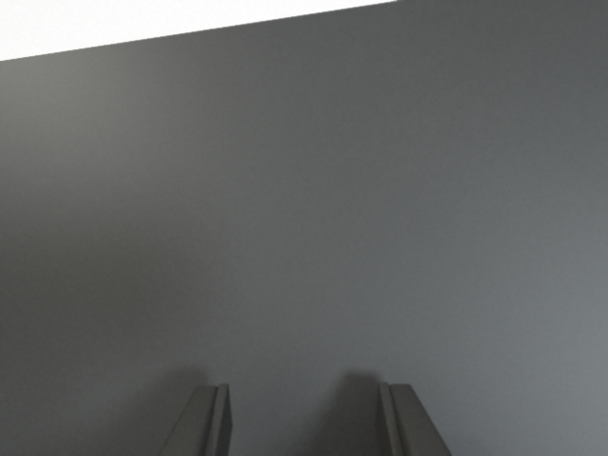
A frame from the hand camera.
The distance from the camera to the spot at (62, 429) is thirteen centimetres.
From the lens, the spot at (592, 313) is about twelve centimetres away.
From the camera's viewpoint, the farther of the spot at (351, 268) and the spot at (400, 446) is the spot at (351, 268).
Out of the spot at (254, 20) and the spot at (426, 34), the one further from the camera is the spot at (254, 20).
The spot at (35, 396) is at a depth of thirteen centimetres.
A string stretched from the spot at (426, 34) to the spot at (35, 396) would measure fifteen centimetres.
